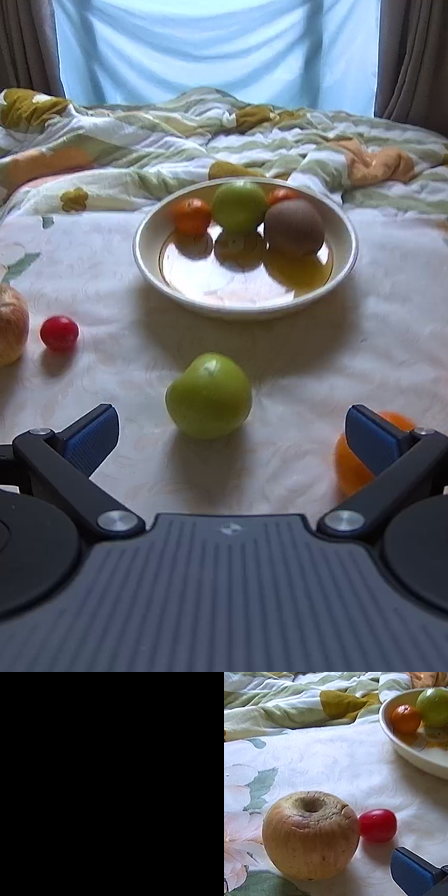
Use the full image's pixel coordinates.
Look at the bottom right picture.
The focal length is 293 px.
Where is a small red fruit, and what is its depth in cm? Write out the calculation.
Pixel: (377, 825)
Endpoints: (376, 809), (380, 843)
Span in the image = sqrt((380 - 376)**2 + (843 - 809)**2) = 34 px
Physical span ~ 2.8 cm
Depth = focal length * physical span / span in the image = 293 * 2.8 / 34 = 24.1 cm
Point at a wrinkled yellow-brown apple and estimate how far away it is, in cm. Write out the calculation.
Pixel: (311, 834)
Endpoints: (261, 835), (360, 835)
Span in the image = 360 - 261 = 99 px
Physical span ~ 6.8 cm
Depth = focal length * physical span / span in the image = 293 * 6.8 / 99 = 20.1 cm
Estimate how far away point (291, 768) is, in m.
0.326
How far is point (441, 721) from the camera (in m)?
0.325
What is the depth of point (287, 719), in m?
0.736
